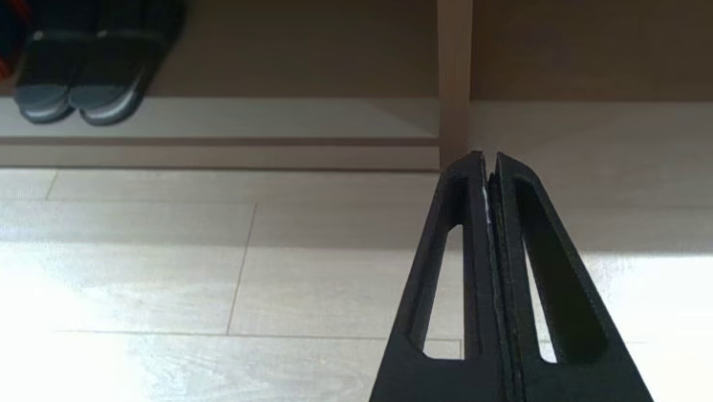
I want to know how far the shelf at column 454, row 40 is from the floor at column 106, row 326. Answer in mm. Roughly 551 millimetres.
Is the point at column 263, row 330 more distant from the camera than 1000 millimetres? Reply YES or NO. NO.
Give me the range from the camera to the shelf at column 454, row 40. Answer in mm. Roughly 678 millimetres.
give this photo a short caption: black gripper above a pale floor
how far apart the point at column 614, row 77 and the point at column 598, row 81
Answer in mm. Roughly 26 millimetres.
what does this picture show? a black two-fingered gripper points over a light plank-patterned floor toward a low shelf unit, with a pair of dark shoes or slippers at the top left and bright light on the floor.
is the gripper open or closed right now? closed, fingertips together
